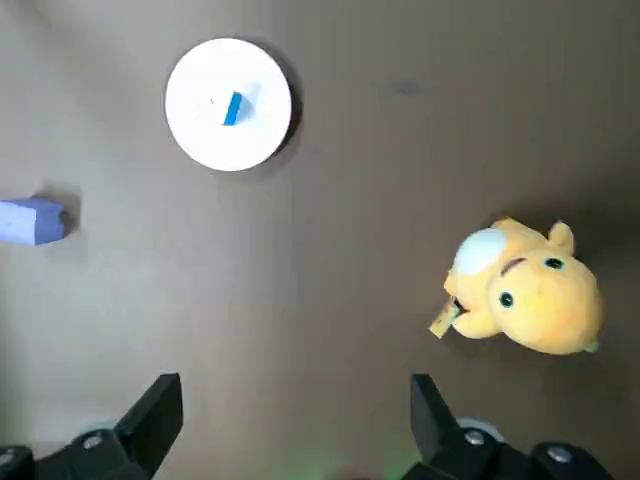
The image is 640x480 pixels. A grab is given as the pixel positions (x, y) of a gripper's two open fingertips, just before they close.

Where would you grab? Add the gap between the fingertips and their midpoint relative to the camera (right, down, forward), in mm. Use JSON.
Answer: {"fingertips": [[193, 97], [251, 113]], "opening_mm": 87, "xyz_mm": [-142, -195, 553]}

